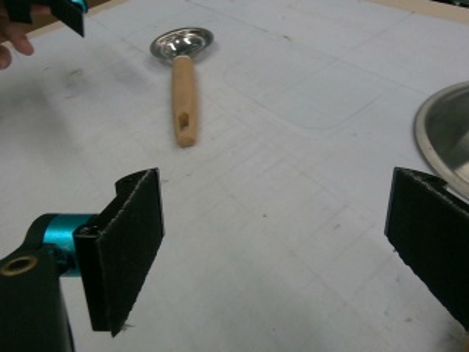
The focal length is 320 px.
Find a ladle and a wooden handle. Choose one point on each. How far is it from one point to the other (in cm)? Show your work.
Ladle: at (178, 46), depth ≈ 36.9 cm
Wooden handle: at (183, 84), depth ≈ 29.5 cm
Offset in the image plane ≈ 6.9 cm
Depth offset = 36.9 − 29.5 = 7.4 cm
Distance = √(offset in the image plane² + depth offset²) = √(6.9² + 7.4²) = 10.1 cm
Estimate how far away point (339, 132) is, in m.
0.246
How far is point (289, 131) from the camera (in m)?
0.256
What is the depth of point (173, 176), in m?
0.240
